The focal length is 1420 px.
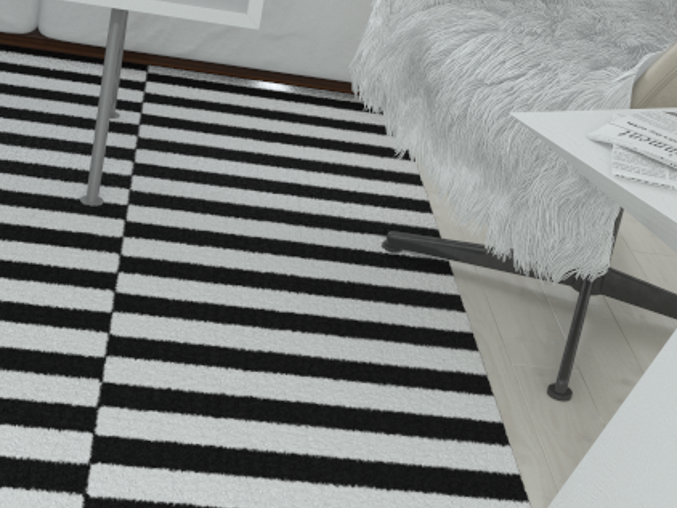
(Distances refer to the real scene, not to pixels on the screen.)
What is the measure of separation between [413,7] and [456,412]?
656mm

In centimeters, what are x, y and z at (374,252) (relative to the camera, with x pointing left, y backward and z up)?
(-6, -247, 0)

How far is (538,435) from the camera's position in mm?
2026

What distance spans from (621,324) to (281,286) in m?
0.58

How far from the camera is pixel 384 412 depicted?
2.01 metres

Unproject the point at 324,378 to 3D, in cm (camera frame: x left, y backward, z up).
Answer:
(2, -206, -18)

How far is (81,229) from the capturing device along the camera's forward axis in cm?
235

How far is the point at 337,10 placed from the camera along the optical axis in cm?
304

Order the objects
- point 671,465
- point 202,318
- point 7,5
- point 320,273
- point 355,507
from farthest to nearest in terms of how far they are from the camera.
point 7,5
point 320,273
point 202,318
point 355,507
point 671,465

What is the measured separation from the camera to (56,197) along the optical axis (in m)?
2.45

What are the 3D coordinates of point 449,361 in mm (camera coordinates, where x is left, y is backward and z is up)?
(-169, -2171, -161)

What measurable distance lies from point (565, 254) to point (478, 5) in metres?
0.49

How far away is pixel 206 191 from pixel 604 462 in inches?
41.8

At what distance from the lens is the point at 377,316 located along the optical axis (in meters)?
2.26

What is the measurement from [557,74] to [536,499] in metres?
0.58

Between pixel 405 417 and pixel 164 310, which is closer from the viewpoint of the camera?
pixel 405 417

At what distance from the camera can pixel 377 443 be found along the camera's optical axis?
1933 millimetres

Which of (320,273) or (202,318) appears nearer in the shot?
(202,318)

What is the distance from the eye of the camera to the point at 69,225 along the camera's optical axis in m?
2.36

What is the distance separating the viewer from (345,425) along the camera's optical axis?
1.96 metres

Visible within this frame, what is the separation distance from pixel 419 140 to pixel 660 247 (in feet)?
2.37

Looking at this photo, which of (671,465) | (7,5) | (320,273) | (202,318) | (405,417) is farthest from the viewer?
(7,5)

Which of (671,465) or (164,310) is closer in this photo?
(671,465)
